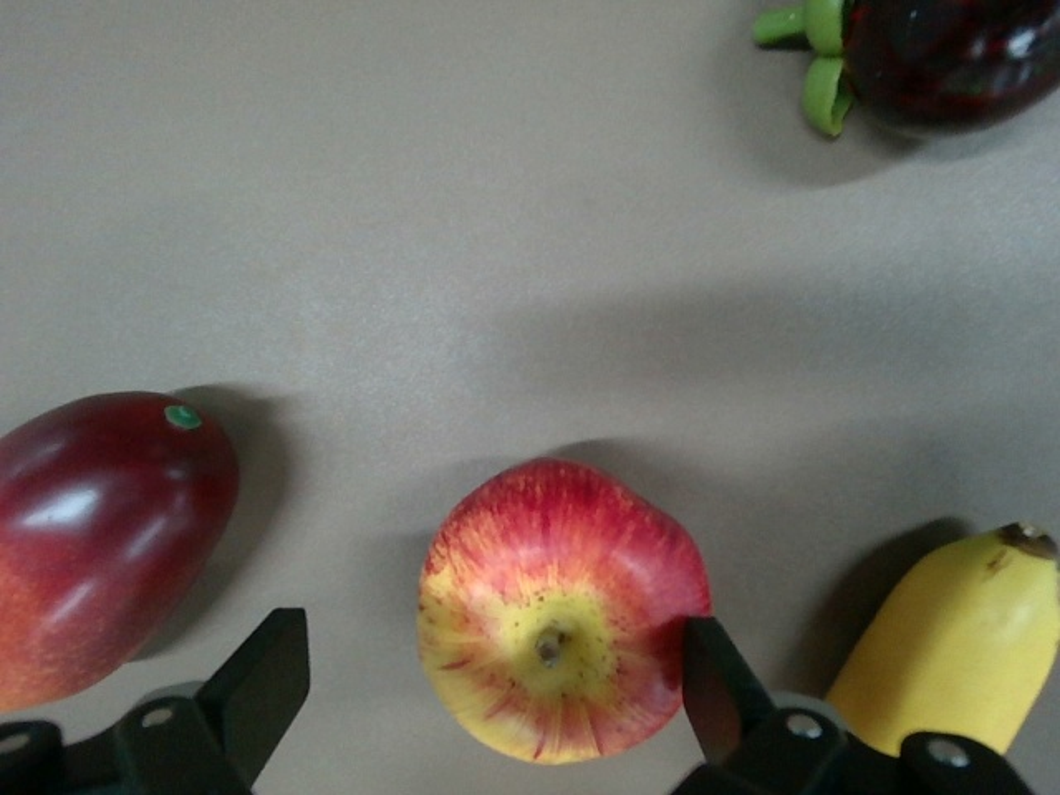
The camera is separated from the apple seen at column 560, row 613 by 14.5cm.
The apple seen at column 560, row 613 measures 6.4cm across.
